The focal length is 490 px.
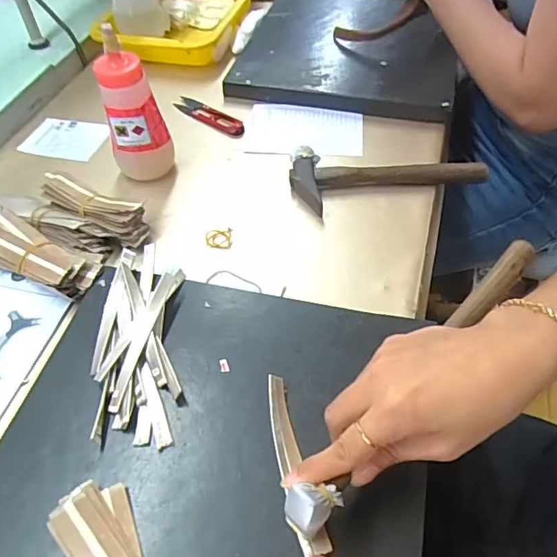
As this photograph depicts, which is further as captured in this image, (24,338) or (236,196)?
(236,196)

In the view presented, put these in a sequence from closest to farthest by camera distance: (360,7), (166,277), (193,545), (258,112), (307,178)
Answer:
(193,545)
(166,277)
(307,178)
(258,112)
(360,7)

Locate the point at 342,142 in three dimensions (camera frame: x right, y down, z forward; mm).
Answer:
(86, -183, 666)

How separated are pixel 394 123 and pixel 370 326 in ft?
1.072

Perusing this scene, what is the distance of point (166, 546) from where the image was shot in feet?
1.022

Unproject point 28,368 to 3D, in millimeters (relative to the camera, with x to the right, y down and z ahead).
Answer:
(-212, 76, 423)

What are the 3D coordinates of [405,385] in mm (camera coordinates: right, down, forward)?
(69, 58, 263)

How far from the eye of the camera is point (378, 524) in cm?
31.3

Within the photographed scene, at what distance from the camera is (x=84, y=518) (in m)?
0.314

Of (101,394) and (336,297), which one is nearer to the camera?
(101,394)

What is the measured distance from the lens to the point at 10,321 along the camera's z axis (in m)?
0.455

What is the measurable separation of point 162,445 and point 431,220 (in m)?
0.348

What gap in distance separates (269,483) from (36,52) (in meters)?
0.702

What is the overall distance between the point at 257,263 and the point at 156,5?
1.620 feet

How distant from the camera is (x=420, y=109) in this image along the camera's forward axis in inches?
23.99

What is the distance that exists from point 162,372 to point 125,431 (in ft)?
0.163

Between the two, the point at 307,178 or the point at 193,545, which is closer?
the point at 193,545

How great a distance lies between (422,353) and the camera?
0.278m

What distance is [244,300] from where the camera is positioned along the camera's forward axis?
1.406ft

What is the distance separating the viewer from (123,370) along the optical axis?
383 millimetres

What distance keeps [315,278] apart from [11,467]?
28.8 centimetres

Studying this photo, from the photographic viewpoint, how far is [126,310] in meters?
0.411

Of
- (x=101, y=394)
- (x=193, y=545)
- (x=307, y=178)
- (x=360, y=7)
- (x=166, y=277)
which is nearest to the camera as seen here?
(x=193, y=545)
